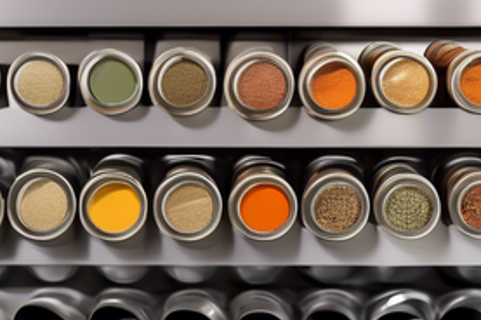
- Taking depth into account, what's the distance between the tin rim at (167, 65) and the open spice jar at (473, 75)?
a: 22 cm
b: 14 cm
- a
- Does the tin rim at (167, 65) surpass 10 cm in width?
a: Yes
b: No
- b
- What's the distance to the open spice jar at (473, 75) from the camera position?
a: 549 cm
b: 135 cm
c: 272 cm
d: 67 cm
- d
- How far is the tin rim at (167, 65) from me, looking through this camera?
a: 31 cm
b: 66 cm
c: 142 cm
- b
